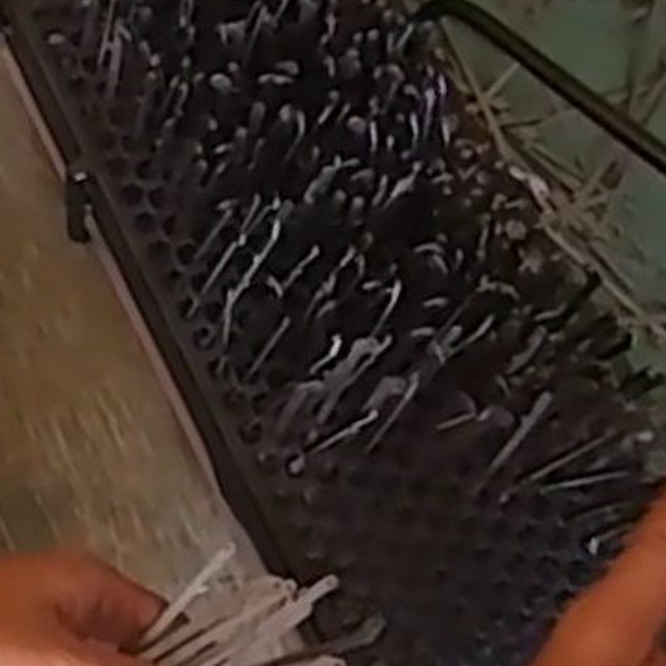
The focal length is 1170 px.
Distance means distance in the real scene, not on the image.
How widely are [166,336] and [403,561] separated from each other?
11.1 centimetres

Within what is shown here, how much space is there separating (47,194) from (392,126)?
173mm

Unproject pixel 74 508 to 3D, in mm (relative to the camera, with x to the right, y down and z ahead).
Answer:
(-102, 69, 462)

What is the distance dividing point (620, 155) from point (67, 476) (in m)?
0.289

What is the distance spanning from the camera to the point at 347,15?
0.405m

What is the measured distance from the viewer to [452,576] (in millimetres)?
420

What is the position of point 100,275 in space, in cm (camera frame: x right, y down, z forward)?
(-9.8, -2.4, 48.8)

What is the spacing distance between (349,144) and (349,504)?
0.123 metres

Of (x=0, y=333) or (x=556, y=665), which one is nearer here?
(x=556, y=665)

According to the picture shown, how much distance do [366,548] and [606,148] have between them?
24.0 centimetres

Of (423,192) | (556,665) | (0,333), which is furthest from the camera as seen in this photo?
(0,333)

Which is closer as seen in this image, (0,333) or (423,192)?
(423,192)

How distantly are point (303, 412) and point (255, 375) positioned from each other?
21mm

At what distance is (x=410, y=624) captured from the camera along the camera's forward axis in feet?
1.382

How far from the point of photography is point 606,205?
546 mm

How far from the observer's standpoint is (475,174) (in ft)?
1.297

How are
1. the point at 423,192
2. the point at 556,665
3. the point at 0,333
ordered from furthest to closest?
the point at 0,333
the point at 423,192
the point at 556,665

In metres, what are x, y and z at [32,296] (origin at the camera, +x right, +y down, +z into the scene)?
(-0.126, -0.015, 0.480)

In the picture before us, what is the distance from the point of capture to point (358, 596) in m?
0.417

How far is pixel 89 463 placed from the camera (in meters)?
0.469

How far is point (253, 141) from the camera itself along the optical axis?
38.8cm

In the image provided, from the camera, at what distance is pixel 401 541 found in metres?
0.417
